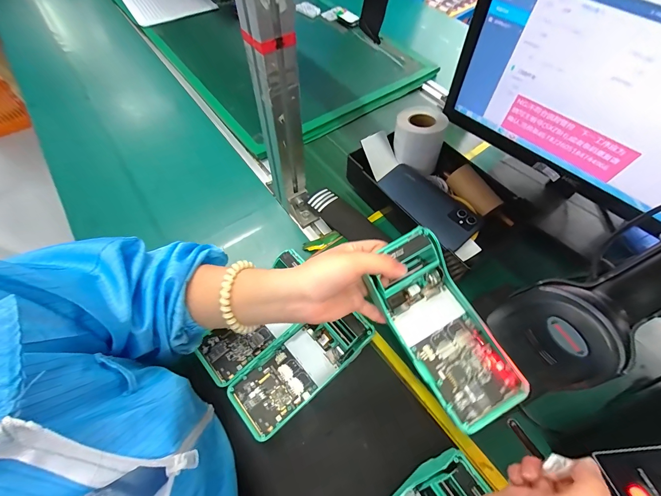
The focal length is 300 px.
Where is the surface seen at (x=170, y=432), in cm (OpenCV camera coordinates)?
(-10.5, 12.1, 19.7)

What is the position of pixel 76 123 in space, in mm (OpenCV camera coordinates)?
(-1084, -530, 1278)

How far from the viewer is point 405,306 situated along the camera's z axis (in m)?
0.306

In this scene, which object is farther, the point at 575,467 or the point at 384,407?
the point at 384,407

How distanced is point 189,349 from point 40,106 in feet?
4.894

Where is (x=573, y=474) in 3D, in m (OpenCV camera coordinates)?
(0.170, 0.159, 0.210)

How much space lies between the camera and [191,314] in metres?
0.289

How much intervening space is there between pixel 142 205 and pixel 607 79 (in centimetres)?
190.3

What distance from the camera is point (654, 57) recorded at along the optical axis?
28.8cm

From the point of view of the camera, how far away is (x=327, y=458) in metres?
0.328

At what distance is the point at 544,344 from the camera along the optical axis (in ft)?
0.660

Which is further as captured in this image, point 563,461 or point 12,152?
point 12,152

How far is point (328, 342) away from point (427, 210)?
23.9 cm

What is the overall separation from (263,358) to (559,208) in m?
0.522

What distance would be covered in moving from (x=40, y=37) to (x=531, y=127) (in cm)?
138.5

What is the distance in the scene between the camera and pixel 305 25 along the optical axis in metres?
0.749

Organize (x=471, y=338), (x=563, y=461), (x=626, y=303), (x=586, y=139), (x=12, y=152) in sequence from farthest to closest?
(x=12, y=152) → (x=586, y=139) → (x=471, y=338) → (x=563, y=461) → (x=626, y=303)

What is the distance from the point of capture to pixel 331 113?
61.1 centimetres

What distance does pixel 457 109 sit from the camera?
0.490 metres

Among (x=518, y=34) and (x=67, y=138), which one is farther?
(x=67, y=138)

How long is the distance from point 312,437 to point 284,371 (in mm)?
78

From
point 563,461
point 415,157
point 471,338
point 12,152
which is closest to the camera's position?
point 563,461

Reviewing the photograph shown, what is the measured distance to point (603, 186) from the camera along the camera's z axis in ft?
1.322
